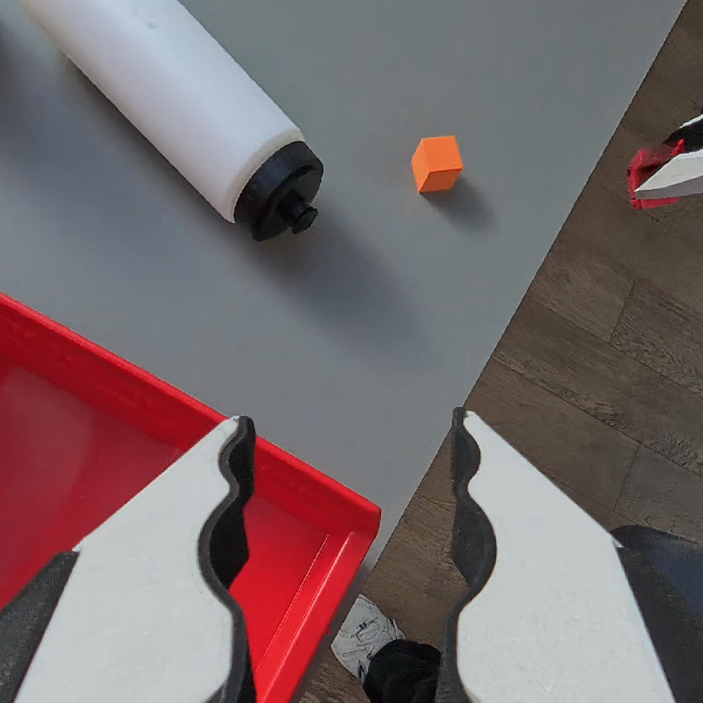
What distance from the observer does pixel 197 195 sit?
17.93 inches

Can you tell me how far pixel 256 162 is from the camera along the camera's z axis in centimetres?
39.6

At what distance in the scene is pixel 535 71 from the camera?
54.5 centimetres

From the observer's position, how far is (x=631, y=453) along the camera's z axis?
1.29 meters

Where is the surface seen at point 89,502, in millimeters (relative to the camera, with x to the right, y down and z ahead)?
(-164, 98, 373)

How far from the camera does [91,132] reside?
45.6cm

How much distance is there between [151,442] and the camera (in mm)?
391

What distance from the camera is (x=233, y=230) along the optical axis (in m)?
0.45

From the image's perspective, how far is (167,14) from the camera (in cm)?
41.1

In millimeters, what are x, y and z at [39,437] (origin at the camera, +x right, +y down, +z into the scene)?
(-196, 58, 381)

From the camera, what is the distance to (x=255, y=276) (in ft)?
1.46
